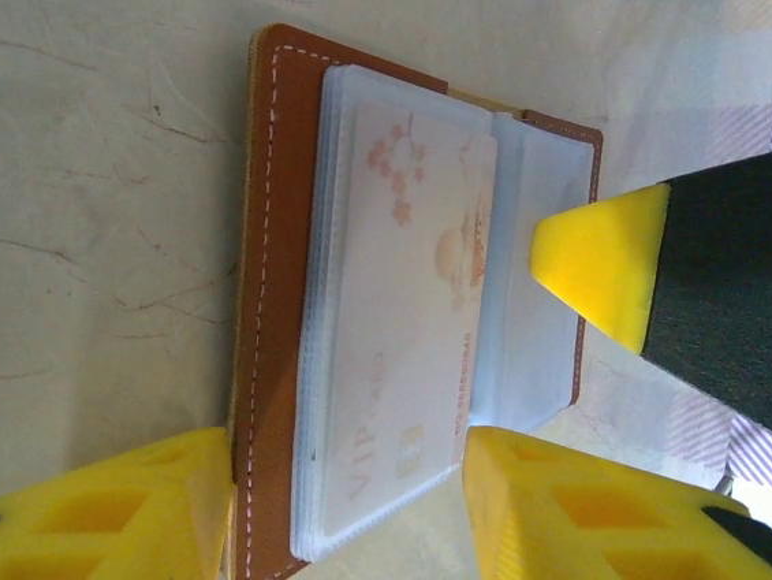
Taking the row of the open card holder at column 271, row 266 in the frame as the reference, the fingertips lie below it.
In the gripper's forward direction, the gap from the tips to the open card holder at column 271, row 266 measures 1.4cm.
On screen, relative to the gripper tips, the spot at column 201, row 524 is lower.
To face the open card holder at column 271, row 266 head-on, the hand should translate 1.3cm left and 3.0cm up.
